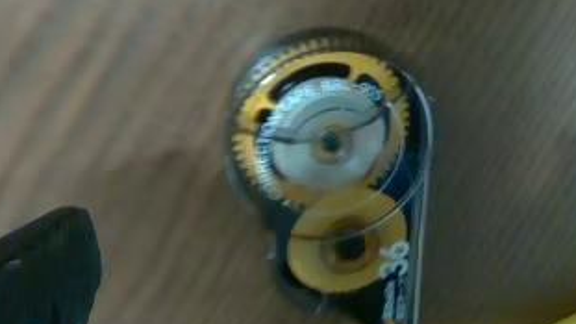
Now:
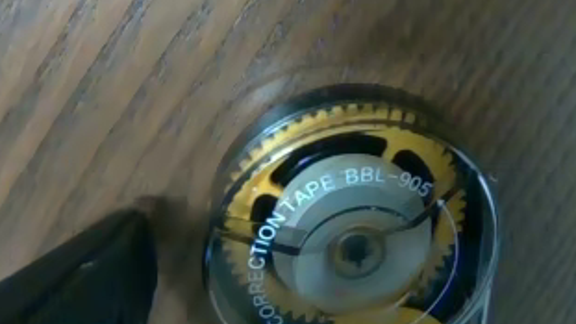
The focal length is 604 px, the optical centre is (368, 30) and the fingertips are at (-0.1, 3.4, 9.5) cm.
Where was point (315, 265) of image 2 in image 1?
[303, 153]
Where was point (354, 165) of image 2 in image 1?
[328, 79]
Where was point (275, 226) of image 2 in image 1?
[273, 123]
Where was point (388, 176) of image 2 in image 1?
[351, 85]
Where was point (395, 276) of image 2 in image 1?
[359, 163]
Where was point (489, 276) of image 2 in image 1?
[429, 168]
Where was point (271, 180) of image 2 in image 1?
[268, 97]
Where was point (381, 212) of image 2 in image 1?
[348, 112]
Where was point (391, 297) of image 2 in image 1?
[357, 179]
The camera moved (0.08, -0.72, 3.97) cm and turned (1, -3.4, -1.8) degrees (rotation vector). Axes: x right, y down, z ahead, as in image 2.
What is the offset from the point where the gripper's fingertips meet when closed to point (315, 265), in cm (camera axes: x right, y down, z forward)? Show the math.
Same point in image 1: (303, 153)
Lens distortion: small
With the camera's turn undone = (303, 153) rotated by (-1, 3.4, 1.8) degrees = (335, 162)
Shift in y = 162 − 265 = -103 px
Pixels from centre = 162 − 30 = 132 px
Depth = (focal length × move down − pixels from centre × move ahead) ÷ shift = (604 × (-0.72) − 132 × 3.97) ÷ (-103) = (-434.88 − 524.04) ÷ (-103) = -958.92 ÷ (-103) = 9.3 cm
Right of the camera = (x − centre x) × depth ÷ focal length = (315 − 368) × 9.3 ÷ 604 = -0.8 cm
Down from the camera = (y − centre y) × depth ÷ focal length = (265 − 30) × 9.3 ÷ 604 = 3.6 cm
From the fingertips = (right, down, depth) − fingertips = (-0.8, 3.6, 9.3) − (-0.1, 3.4, 9.5) = (-0.7, 0.2, -0.2) cm
Between the fingers? yes
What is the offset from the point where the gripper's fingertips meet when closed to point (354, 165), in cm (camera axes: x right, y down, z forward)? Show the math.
Same point in image 1: (328, 79)
Lens distortion: small
With the camera's turn undone = (328, 79) rotated by (-1, 3.4, 1.8) degrees = (362, 89)
Shift in y = 89 − 165 = -76 px
Pixels from centre = 89 − 30 = 59 px
Depth = (focal length × move down − pixels from centre × move ahead) ÷ shift = (604 × (-0.72) − 59 × 3.97) ÷ (-76) = (-434.88 − 234.23) ÷ (-76) = -669.11 ÷ (-76) = 8.8 cm
Right of the camera = (x − centre x) × depth ÷ focal length = (354 − 368) × 8.8 ÷ 604 = -0.2 cm
Down from the camera = (y − centre y) × depth ÷ focal length = (165 − 30) × 8.8 ÷ 604 = 2.0 cm
From the fingertips = (right, down, depth) − fingertips = (-0.2, 2.0, 8.8) − (-0.1, 3.4, 9.5) = (-0.1, -1.4, -0.7) cm
Between the fingers? maybe
